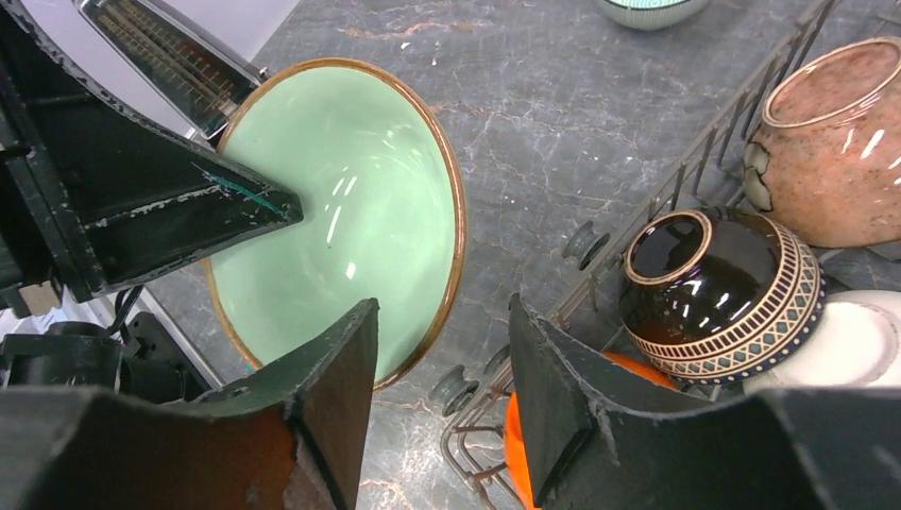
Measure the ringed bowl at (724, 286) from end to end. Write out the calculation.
True size ≈ 9.6 cm
Endpoints: (722, 207), (722, 383)
Size in the image = 383 - 207 = 176 px
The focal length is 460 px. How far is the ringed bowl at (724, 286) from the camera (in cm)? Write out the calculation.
Depth = focal length × true size / size in the image = 460 × 9.6 / 176 = 25.1 cm
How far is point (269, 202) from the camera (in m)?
0.190
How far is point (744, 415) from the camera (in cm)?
3.7
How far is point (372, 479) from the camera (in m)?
0.361
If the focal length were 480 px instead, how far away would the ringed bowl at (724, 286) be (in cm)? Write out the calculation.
Depth = focal length × true size / size in the image = 480 × 9.6 / 176 = 26.2 cm
